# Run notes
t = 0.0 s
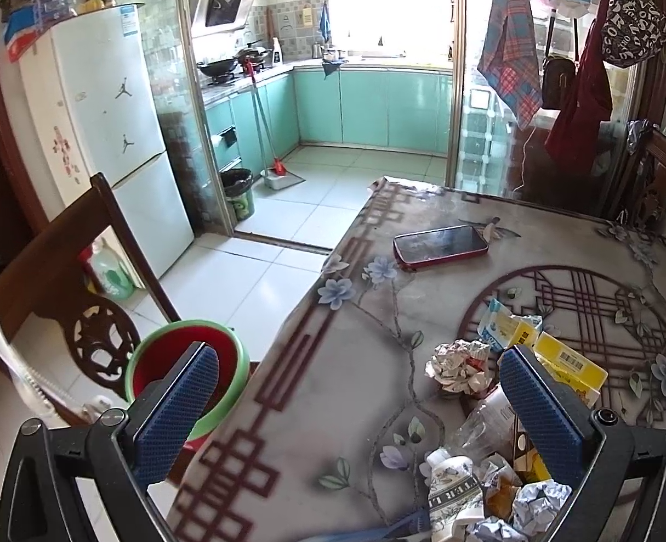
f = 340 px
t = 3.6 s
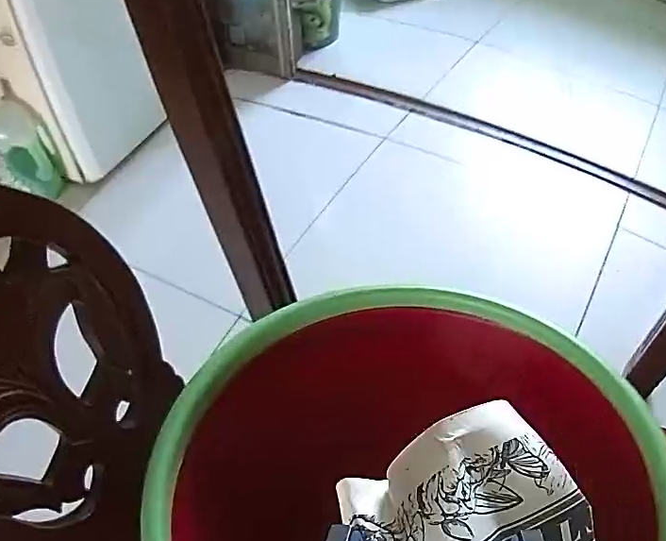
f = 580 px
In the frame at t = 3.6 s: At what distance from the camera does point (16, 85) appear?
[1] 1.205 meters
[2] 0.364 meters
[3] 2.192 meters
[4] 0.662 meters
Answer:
1
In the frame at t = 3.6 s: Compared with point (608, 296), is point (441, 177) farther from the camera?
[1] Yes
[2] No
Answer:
1
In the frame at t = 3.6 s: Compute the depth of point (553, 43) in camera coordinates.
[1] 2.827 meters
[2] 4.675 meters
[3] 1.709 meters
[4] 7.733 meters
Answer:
3
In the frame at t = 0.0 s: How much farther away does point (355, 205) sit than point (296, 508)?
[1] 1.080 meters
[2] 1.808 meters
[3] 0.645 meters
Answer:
2
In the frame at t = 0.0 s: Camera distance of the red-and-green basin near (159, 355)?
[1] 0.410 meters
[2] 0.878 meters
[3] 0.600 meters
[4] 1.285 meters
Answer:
3
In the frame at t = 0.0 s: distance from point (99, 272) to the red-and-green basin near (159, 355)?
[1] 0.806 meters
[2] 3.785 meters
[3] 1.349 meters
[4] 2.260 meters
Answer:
3
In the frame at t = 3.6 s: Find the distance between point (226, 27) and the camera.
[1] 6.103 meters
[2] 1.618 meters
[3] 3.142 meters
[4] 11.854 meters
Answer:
2
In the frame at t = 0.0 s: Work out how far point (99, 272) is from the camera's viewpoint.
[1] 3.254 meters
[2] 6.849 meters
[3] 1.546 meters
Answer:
3
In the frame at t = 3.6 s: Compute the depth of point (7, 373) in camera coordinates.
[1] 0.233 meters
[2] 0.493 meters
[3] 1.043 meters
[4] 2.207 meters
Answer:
1
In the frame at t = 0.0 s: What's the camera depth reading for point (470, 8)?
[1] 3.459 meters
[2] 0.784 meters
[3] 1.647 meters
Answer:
2
